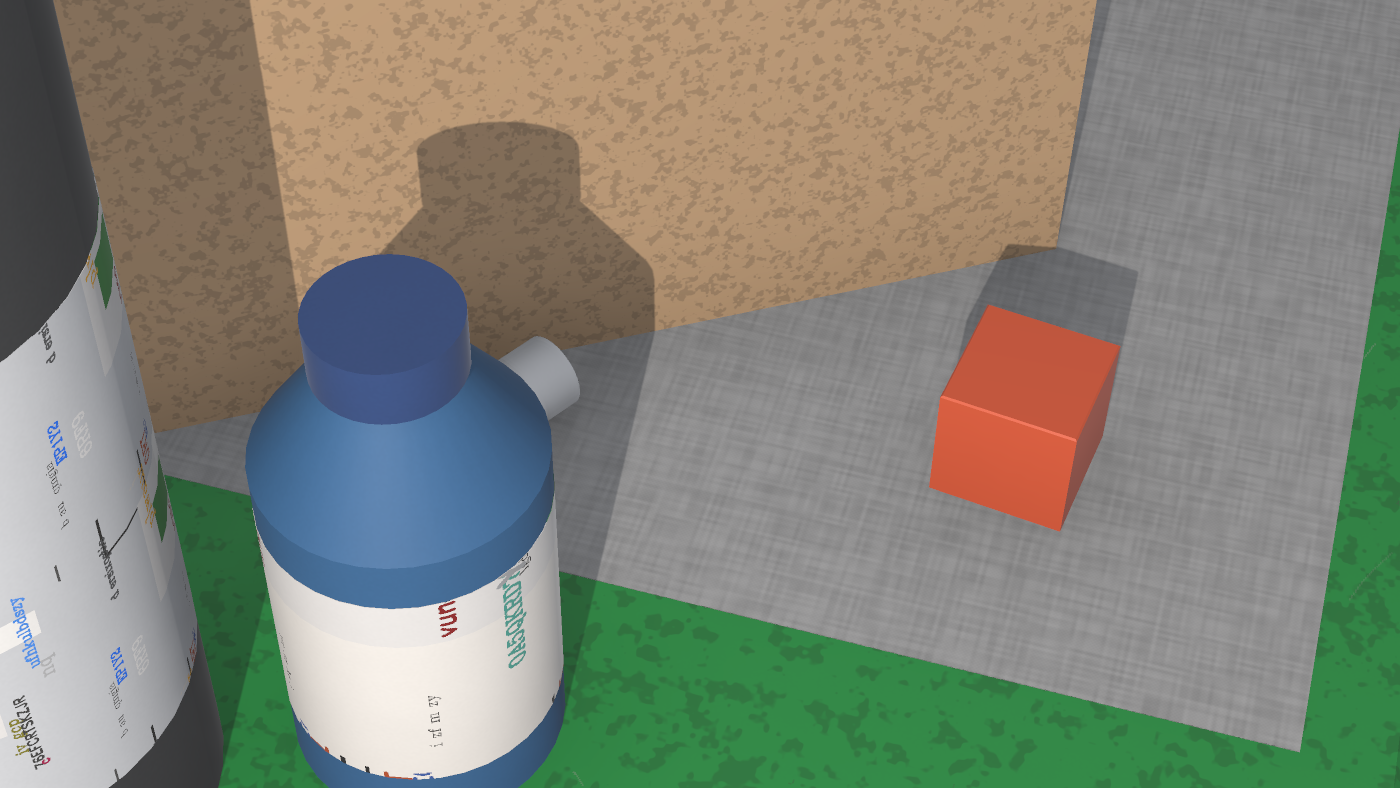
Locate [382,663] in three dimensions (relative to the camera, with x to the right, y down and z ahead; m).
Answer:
(-0.060, 0.051, 0.467)

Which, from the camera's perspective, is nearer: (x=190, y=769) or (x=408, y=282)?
(x=408, y=282)

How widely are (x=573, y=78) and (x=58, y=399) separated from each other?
0.172m

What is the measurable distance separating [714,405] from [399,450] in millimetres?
156

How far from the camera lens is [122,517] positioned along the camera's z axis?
1.412 ft

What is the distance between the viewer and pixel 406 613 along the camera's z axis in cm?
45.5

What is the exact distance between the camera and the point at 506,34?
1.709 ft

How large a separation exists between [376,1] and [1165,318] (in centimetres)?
21.6

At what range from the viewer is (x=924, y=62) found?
1.843 ft

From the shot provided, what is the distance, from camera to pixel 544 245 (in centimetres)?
56.9

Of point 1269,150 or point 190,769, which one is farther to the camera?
point 1269,150

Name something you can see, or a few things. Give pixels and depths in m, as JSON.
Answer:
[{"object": "block", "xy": [1023, 416], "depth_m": 0.541}]

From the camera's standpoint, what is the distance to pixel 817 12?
54.1 centimetres

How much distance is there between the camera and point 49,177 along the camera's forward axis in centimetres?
37.6

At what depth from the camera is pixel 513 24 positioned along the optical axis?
0.519 m

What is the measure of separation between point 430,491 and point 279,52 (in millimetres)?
115

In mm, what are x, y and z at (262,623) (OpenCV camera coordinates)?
(-96, 50, 540)
